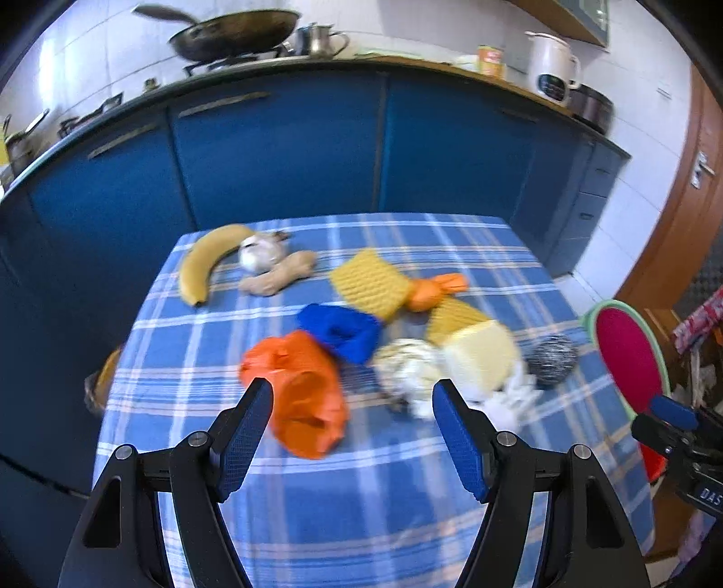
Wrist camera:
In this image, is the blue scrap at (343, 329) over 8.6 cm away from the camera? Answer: Yes.
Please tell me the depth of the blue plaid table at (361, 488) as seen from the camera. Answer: 16.7 cm.
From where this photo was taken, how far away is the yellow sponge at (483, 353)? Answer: 17.9 cm.
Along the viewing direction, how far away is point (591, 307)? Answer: 105.5 cm.
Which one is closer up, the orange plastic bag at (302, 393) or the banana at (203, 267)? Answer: The orange plastic bag.
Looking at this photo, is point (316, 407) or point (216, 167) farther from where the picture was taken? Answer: Point (216, 167).
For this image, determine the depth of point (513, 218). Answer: 74.5 cm.
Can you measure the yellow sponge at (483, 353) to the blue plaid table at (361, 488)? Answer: 12.8 cm.
